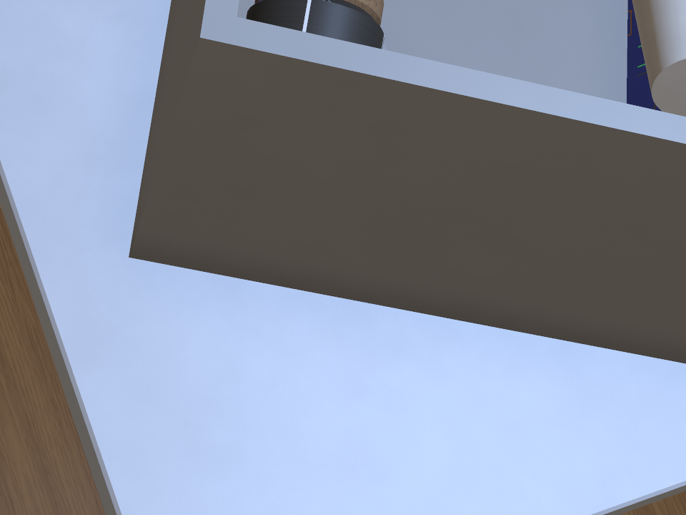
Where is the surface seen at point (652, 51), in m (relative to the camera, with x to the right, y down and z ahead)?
(0.160, -0.107, 0.825)

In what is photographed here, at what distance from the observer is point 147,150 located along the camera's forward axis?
86.1 centimetres

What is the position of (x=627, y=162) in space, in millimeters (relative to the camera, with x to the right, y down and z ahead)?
(127, -42, 709)

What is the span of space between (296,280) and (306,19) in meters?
0.147

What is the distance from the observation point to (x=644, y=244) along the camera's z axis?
778mm

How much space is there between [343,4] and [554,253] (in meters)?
0.162

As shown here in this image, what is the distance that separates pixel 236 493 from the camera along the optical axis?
80.5 centimetres

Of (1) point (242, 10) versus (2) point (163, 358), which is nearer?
(2) point (163, 358)

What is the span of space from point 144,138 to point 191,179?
0.125 m

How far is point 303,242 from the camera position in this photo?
2.655 feet

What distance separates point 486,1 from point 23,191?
1.019ft

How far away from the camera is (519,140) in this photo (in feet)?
2.297

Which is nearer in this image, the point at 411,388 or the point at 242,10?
the point at 411,388

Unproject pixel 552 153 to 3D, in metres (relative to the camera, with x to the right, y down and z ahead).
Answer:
(0.093, -0.046, 0.708)

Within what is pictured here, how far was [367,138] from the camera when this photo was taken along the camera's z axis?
2.330ft

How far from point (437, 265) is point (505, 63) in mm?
188

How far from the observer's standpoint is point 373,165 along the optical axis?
2.401 feet

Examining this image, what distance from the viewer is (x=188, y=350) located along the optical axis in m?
0.830

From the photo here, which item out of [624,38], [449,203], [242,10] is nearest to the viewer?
[449,203]

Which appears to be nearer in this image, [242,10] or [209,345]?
[209,345]

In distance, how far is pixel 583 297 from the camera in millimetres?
837

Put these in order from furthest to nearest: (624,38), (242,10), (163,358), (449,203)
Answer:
(624,38), (242,10), (163,358), (449,203)

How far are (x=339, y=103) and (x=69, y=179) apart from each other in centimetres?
22.3
